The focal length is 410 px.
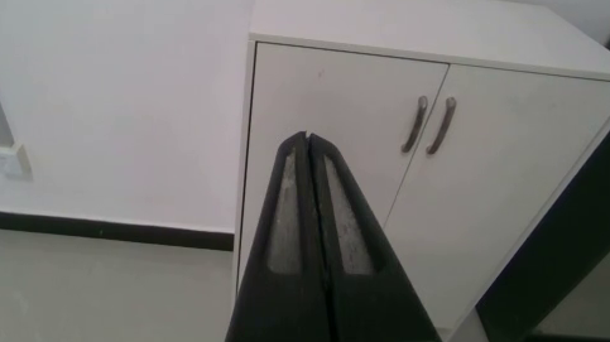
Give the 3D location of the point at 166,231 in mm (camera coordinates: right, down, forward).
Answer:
(-406, 176, 1171)

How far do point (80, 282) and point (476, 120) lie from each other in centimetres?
104.9

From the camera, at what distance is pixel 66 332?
98.2 centimetres

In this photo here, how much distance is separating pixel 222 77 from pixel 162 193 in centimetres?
39.9

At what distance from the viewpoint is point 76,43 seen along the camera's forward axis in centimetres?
80.5

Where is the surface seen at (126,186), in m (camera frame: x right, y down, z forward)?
(-0.476, 0.040, 1.064)

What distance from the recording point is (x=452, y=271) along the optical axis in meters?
0.850

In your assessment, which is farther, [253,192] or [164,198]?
[164,198]

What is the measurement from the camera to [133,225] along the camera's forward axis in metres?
1.153

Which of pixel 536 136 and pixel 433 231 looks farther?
pixel 433 231

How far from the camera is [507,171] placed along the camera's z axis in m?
0.679

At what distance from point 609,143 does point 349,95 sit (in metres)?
0.575

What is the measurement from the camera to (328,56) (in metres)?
0.527

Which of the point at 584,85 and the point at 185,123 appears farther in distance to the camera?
the point at 185,123

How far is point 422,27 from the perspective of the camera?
60.3cm

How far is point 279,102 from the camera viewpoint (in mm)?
564

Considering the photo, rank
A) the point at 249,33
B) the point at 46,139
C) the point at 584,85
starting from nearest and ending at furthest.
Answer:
the point at 249,33
the point at 584,85
the point at 46,139

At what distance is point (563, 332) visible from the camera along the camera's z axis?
1.091m

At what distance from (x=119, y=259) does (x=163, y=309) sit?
21.2 cm

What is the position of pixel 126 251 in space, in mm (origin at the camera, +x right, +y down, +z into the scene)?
(-522, 236, 1169)

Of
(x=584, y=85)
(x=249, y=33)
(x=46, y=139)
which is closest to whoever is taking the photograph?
(x=249, y=33)

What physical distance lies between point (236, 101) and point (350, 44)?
17.38 inches

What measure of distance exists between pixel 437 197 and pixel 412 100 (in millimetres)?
207
